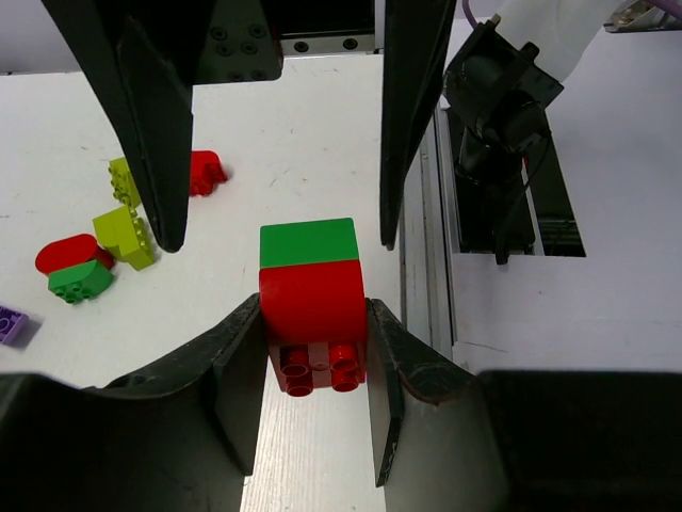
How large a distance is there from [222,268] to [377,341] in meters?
0.350

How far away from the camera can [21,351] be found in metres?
0.401

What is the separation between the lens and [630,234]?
0.404 metres

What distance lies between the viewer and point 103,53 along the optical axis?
0.124 m

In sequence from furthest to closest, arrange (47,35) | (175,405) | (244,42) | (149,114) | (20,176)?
(47,35) → (20,176) → (244,42) → (149,114) → (175,405)

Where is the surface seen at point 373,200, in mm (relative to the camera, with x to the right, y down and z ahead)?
(44, -65, 455)

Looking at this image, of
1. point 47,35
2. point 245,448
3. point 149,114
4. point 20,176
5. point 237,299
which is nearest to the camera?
point 245,448

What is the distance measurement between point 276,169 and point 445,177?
19.4cm

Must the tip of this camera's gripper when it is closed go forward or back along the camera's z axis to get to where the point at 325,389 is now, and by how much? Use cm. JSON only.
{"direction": "forward", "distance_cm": 20.6}

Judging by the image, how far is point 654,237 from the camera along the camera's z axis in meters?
0.400

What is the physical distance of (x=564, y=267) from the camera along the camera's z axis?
1.286ft

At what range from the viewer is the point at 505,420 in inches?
1.36

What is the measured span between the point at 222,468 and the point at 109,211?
42.8 centimetres

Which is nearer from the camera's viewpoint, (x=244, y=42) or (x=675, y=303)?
(x=244, y=42)

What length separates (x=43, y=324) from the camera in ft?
1.360

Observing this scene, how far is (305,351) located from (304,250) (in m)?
0.033

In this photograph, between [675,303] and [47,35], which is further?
[47,35]

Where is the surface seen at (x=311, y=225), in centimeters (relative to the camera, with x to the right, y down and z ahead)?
(-0.7, -1.2, 14.3)

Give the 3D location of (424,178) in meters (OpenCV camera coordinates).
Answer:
(0.102, -0.090, 0.465)

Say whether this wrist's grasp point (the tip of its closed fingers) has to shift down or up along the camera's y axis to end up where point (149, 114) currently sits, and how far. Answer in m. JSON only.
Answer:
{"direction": "up", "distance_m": 0.065}

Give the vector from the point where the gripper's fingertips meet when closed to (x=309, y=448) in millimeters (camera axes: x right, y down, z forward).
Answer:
(-13, 134, 184)

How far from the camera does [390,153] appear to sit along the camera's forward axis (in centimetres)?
13.1

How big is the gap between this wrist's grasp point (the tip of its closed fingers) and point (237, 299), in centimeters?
27.5

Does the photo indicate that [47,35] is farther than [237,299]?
Yes

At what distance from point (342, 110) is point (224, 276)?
0.265m

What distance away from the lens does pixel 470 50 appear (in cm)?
34.3
